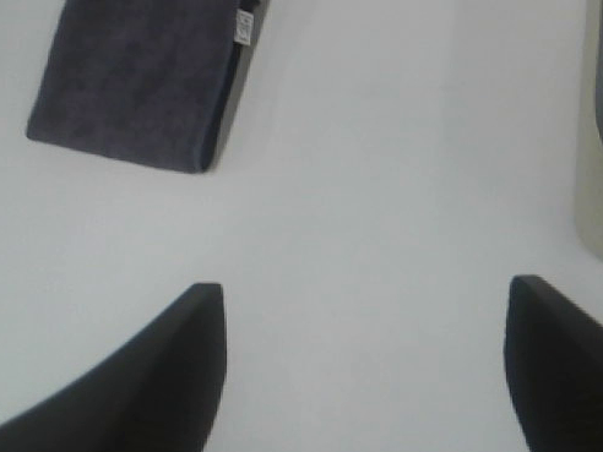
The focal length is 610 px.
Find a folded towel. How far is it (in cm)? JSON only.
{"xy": [134, 58], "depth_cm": 47.5}
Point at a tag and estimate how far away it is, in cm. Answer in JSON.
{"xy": [244, 26], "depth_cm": 46.7}
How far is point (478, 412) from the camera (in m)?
0.379
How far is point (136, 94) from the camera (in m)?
0.465
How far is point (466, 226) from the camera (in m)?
0.412
